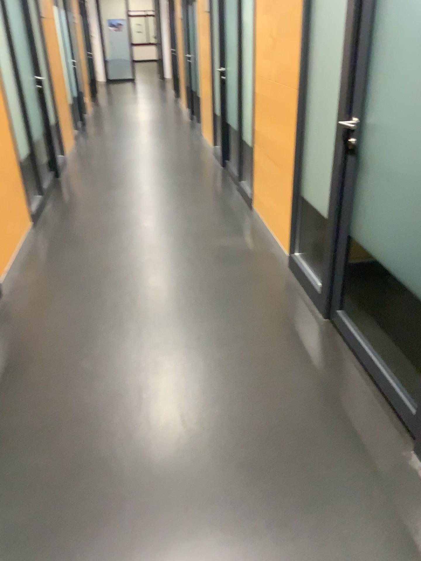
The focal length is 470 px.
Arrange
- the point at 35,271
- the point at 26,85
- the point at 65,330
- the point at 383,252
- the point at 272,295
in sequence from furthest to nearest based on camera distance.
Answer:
the point at 26,85, the point at 35,271, the point at 272,295, the point at 65,330, the point at 383,252

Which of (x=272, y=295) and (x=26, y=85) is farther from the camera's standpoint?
(x=26, y=85)

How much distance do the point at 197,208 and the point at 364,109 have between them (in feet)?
7.65

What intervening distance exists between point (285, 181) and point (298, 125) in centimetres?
40

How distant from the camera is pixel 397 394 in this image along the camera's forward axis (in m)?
1.86

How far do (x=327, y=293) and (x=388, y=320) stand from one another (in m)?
0.37

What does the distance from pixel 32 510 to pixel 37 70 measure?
4.37 m

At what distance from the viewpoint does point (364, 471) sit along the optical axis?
1636mm

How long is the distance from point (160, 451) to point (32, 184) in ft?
11.7

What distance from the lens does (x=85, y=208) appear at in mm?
4164

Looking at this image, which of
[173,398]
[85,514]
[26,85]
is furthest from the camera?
[26,85]

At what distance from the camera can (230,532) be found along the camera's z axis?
144 centimetres

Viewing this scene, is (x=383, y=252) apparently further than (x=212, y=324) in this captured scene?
No

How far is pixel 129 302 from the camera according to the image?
2.73 meters

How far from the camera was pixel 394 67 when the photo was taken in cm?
161

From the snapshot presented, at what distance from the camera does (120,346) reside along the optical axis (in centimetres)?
235

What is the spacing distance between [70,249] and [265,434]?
85.5 inches

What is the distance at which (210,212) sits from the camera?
3986 mm

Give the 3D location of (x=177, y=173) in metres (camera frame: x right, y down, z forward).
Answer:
(-0.34, -1.08, 4.97)

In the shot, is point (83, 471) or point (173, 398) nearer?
point (83, 471)

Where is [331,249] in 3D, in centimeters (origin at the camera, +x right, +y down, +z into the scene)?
(59, -12, 225)

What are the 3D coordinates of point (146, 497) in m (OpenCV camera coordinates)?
(-0.21, 0.75, 1.57)

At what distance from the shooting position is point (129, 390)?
80.6 inches
